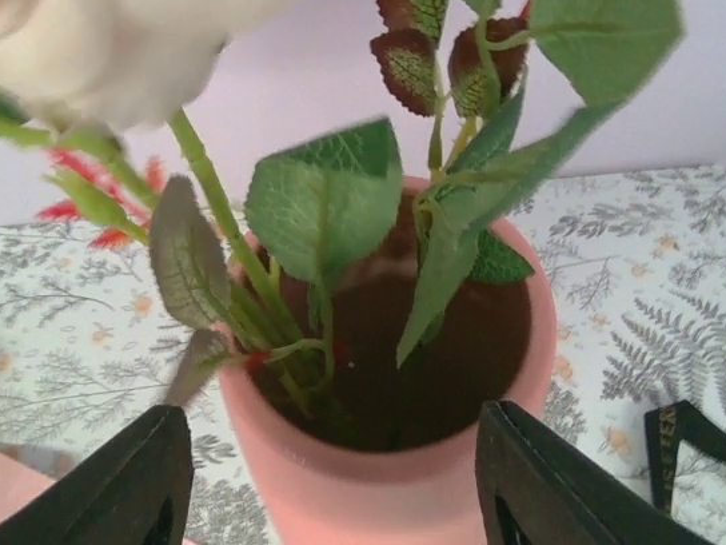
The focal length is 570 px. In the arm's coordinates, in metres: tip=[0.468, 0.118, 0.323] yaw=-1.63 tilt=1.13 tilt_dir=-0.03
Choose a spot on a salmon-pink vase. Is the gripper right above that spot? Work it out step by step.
Salmon-pink vase: pixel (344, 497)
Going straight down, the gripper lands at: (355, 490)
Gap right in the picture ≈ -0.002 m
Gap up in the picture ≈ 0.000 m
Picture right, in the arm's axes = (cos(yaw), sin(yaw)) = (cos(-1.63), sin(-1.63)) = (-0.059, -0.998)
Picture up, in the arm's axes = (-sin(yaw), cos(yaw)) = (0.998, -0.059)
Move = gap right × picture right + gap up × picture up = -0.002 × (-0.059, -0.998) + 0.000 × (0.998, -0.059) = (0.000, 0.002) m
Goal = tip + move = (0.468, 0.118) + (0.000, 0.002) = (0.468, 0.120) m
Length of the move = √(0.000² + 0.002²) = 0.002 m
Lined up (within 0.02 m)? 0.002 < 0.02, so yes
